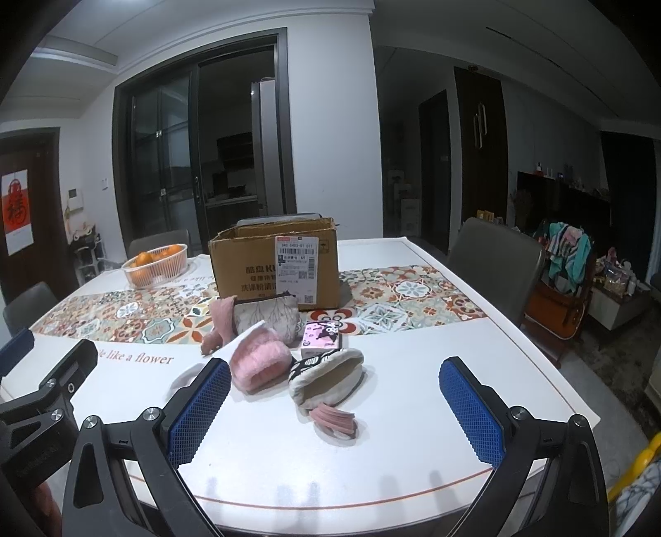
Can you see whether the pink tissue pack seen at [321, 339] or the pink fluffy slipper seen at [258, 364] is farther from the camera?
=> pink tissue pack
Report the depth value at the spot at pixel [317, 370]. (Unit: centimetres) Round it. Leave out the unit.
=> 26
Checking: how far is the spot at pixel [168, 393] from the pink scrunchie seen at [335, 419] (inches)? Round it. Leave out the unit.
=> 9
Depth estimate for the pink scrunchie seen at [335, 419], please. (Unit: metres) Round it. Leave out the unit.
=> 0.22
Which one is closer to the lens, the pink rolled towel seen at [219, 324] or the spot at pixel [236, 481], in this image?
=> spot at pixel [236, 481]
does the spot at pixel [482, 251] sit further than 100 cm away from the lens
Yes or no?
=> no
